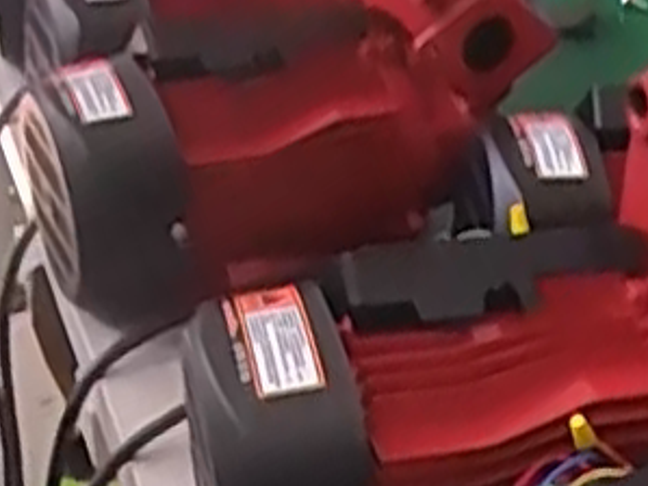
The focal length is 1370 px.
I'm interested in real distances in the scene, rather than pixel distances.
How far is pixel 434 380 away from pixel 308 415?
5.1cm

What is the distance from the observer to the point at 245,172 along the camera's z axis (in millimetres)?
658

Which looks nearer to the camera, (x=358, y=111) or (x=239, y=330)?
(x=239, y=330)

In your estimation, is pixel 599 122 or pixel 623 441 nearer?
pixel 623 441

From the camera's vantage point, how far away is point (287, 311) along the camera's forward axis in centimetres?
51.0

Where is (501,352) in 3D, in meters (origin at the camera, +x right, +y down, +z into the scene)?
(0.067, 0.041, 0.515)

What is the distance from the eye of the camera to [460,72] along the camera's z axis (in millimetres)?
678

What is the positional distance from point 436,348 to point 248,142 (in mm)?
181

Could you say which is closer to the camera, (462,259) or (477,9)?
(462,259)

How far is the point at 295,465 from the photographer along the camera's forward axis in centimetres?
49.6

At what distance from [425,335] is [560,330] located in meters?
0.052

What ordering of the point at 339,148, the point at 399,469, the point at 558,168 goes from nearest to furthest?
1. the point at 399,469
2. the point at 558,168
3. the point at 339,148

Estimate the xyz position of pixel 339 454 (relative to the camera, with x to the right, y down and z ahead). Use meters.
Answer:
(0.005, 0.075, 0.490)

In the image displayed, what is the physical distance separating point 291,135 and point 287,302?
0.544 ft

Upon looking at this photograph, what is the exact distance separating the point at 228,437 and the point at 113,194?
0.200 metres

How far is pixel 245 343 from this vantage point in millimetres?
493

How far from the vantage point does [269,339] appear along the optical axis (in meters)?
0.501

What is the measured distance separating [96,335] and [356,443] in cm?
26.6

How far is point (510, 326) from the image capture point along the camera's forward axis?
1.726 feet

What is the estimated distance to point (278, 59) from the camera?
682 mm

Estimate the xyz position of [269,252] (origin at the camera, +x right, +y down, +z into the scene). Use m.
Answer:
(-0.027, 0.005, 0.694)

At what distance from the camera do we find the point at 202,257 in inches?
26.68

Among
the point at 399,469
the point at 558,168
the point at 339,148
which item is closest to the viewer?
the point at 399,469
